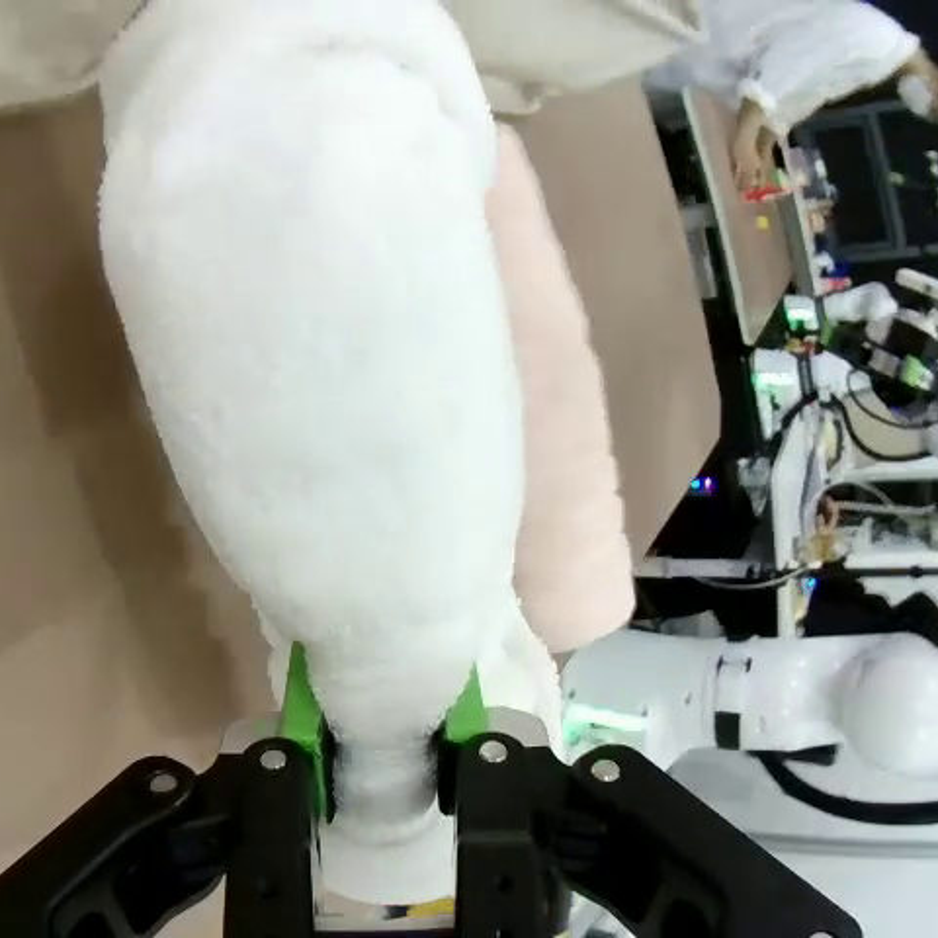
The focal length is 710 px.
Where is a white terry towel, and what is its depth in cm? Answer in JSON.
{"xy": [299, 255], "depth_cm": 10.0}
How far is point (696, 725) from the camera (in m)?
0.601
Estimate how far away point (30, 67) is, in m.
0.148
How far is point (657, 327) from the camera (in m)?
0.556
